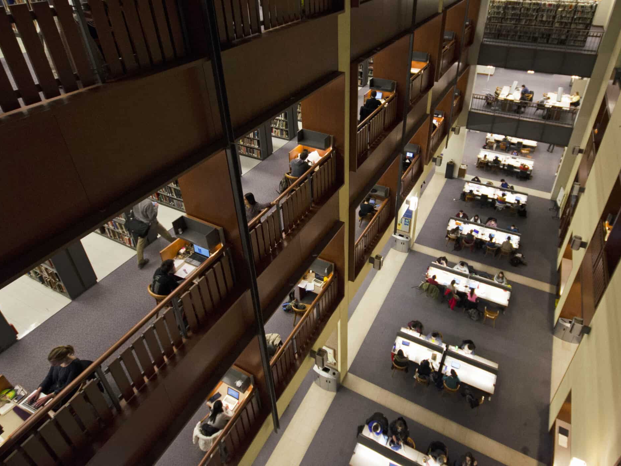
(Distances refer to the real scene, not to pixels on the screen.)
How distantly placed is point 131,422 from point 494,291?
11.2m

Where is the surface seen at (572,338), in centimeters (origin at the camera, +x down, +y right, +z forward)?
(274, 683, 1100)

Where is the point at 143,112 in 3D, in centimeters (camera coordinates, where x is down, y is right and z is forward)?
(-107, -149, 365)

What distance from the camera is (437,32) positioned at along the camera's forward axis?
34.7 ft

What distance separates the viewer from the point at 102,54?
329 cm

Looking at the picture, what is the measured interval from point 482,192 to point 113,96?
53.1ft

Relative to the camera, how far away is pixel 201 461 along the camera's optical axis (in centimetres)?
558

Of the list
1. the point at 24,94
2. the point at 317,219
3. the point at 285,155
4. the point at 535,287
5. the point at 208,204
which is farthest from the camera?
the point at 285,155

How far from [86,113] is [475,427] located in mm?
10337

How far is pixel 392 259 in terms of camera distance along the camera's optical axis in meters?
14.8

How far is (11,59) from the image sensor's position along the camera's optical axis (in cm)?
270

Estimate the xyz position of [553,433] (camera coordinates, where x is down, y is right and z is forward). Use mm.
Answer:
(4502, 5436, 9415)

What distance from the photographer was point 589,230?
1026 centimetres

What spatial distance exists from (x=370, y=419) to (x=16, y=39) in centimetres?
946

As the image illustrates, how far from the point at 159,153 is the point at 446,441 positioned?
9.17 m

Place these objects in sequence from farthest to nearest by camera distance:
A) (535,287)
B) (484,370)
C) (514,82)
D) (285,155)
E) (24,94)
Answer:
(514,82) > (285,155) > (535,287) > (484,370) > (24,94)

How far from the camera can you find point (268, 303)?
6360 mm

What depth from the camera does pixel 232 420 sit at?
6.02m

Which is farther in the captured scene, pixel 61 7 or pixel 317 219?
pixel 317 219

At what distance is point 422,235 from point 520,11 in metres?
11.0

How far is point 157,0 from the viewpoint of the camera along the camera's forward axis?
3.55m

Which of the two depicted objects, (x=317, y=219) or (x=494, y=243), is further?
(x=494, y=243)

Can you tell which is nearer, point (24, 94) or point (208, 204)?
point (24, 94)
